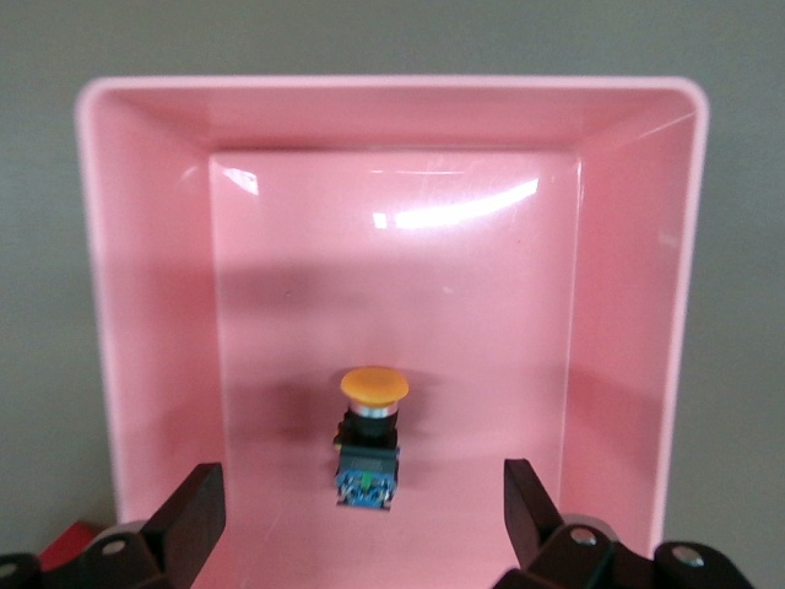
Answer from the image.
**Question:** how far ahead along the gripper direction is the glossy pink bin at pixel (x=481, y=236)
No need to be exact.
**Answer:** The glossy pink bin at pixel (x=481, y=236) is 13 cm ahead.

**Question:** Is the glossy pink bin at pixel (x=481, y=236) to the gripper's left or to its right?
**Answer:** The answer is right.

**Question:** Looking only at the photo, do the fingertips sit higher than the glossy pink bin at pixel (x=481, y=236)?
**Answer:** No.

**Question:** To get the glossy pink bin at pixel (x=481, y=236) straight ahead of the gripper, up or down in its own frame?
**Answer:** For pointing at the glossy pink bin at pixel (x=481, y=236), the required vertical shift in the gripper frame is up.

